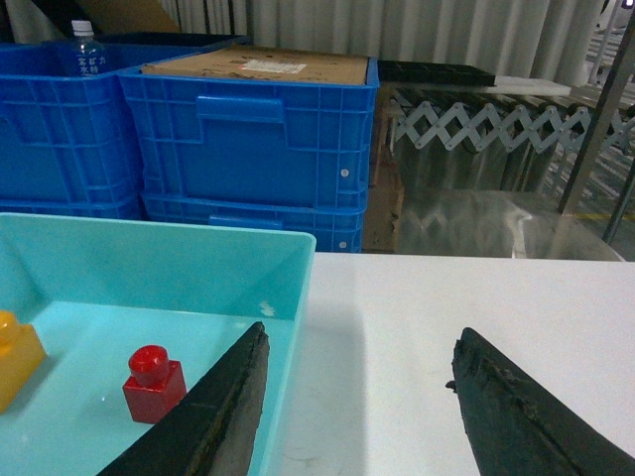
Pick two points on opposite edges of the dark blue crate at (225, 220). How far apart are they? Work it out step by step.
Real size: about 30.6 cm
Edges: (148, 215), (361, 231)
Apparent size = sqrt((361 - 148)^2 + (231 - 215)^2) = 214 px
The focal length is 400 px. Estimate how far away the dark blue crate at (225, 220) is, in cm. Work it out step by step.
Depth = focal length * real size / apparent size = 400 * 30.6 / 214 = 57.2 cm
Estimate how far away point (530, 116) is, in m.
1.38
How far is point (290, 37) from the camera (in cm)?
184.8
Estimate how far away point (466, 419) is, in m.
0.09
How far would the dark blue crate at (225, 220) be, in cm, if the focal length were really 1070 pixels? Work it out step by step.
Depth = focal length * real size / apparent size = 1070 * 30.6 / 214 = 153.0 cm
